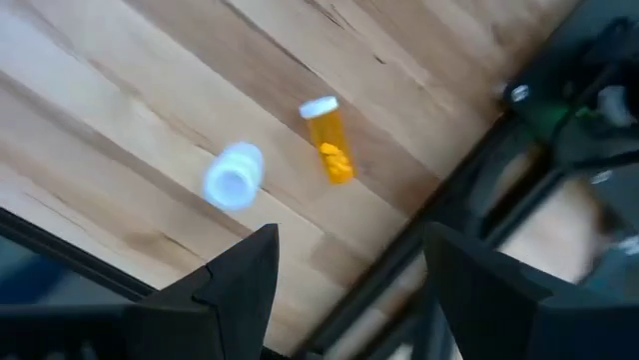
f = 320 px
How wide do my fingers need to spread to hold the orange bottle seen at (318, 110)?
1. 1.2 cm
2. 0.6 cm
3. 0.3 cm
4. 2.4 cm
4
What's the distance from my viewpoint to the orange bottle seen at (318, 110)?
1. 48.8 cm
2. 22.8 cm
2
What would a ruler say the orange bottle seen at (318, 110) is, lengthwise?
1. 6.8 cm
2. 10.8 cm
1
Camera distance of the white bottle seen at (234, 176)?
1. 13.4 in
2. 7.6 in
2
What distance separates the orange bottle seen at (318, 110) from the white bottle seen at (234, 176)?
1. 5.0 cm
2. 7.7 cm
2
